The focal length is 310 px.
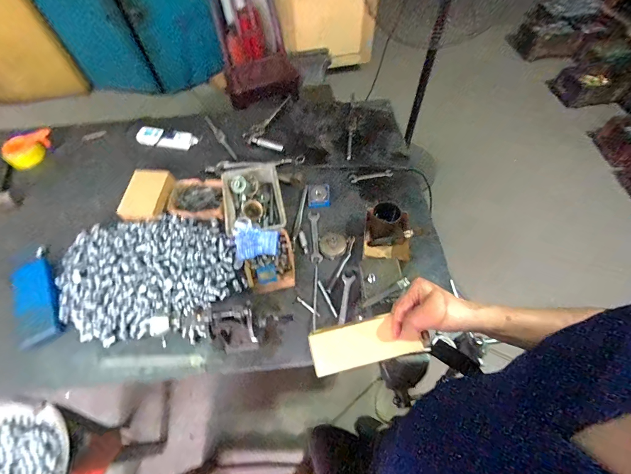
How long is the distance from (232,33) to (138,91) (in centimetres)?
91.5

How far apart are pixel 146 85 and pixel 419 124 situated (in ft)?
6.777

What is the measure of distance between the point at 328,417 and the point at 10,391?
1103 mm

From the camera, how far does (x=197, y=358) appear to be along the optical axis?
762 millimetres

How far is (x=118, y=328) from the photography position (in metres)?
0.791

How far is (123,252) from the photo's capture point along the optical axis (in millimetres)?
896

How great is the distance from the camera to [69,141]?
1153mm

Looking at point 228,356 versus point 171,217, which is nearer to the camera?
point 228,356

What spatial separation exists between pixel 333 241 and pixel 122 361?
24.47 inches

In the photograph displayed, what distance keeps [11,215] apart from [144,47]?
1.592m

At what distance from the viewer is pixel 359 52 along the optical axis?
6.926 ft

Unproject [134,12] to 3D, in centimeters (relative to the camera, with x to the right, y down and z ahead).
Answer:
(-113.0, -139.7, 192.4)

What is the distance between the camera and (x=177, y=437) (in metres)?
1.162

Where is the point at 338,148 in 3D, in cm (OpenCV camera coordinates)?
(8.3, -32.7, 113.6)

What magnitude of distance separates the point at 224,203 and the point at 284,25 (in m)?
1.626

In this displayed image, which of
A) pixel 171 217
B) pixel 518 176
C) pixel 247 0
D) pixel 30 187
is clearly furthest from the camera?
pixel 247 0

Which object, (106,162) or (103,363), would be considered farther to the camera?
(106,162)

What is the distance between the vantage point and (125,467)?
44.46 inches

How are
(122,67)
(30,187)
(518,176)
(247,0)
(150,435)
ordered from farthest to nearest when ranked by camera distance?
(122,67), (247,0), (150,435), (30,187), (518,176)

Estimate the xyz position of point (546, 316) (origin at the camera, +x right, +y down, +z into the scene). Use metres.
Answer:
(0.292, 0.100, 0.389)

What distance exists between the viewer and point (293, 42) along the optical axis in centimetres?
208.2

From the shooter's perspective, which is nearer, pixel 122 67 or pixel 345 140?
pixel 345 140

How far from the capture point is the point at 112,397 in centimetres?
118.9
